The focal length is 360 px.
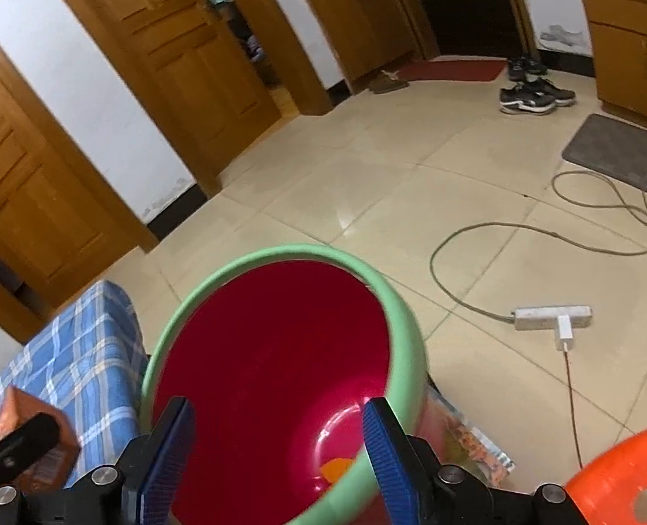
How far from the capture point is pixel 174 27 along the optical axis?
1.703 m

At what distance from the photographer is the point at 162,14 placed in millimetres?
1620

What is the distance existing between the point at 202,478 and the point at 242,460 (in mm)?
79

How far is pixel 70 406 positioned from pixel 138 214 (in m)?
1.641

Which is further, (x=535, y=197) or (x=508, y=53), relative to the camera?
(x=508, y=53)

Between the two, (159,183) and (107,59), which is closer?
(107,59)

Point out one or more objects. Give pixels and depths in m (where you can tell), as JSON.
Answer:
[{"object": "held carton", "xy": [23, 414], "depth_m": 0.126}, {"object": "bin", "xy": [408, 332], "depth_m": 0.199}, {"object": "power strip", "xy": [552, 315], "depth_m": 0.657}, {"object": "small orange scrap", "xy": [337, 470]}]

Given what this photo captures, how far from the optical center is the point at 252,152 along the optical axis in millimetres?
2146

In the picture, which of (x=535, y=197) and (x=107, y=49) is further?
(x=107, y=49)

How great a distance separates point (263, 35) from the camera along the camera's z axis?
192.6 cm

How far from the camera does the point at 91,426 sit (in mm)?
232

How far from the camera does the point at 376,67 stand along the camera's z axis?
2223mm

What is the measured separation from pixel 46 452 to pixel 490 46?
2723 millimetres

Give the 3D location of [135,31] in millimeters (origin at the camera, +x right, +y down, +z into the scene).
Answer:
(-973, -1338, 1520)

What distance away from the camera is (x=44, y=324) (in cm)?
169.0

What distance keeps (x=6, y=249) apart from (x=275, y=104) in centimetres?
202.4

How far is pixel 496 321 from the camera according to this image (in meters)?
0.761

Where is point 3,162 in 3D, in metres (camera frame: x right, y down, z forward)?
(-1.673, -0.623, 1.331)
